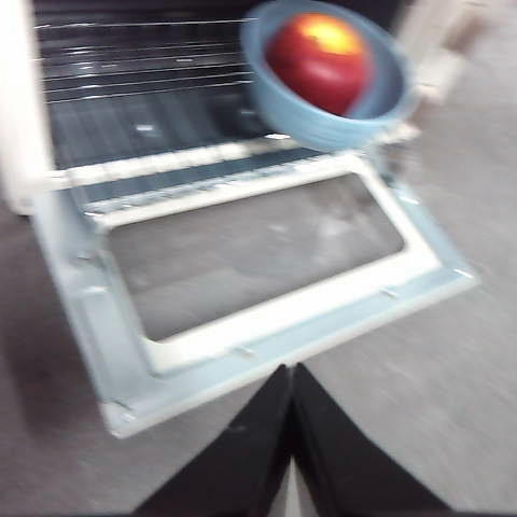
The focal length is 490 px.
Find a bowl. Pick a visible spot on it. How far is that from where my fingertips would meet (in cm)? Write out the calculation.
Where the fingertips would meet: pixel (296, 376), depth: about 12.3 cm
Bowl: pixel (306, 120), depth: about 33.1 cm
Forward = object depth - fingertip depth = 33.1 - 12.3 = 20.8 cm
Right of the fingertips: about 0.8 cm
Down from the fingertips: about -12.4 cm
Distance = sqrt(forward^2 + right^2 + down^2) = sqrt(20.8^2 + 0.8^2 + (-12.4)^2) = 24.2 cm
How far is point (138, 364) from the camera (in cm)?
28.0
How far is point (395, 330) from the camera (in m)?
0.401
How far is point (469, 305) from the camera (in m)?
0.440
